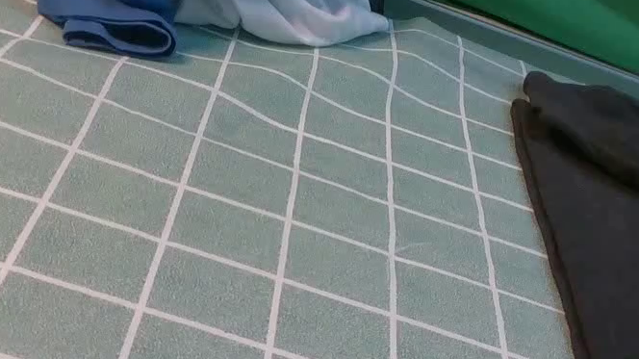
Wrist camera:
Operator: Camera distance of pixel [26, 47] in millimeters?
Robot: 412
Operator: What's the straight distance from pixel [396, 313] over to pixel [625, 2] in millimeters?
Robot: 420
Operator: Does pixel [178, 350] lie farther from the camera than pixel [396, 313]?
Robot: no
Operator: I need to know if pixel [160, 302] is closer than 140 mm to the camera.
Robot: no
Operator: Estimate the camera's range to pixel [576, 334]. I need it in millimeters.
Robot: 383
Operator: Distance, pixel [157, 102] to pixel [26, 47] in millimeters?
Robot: 67
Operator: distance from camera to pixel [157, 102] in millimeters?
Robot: 416
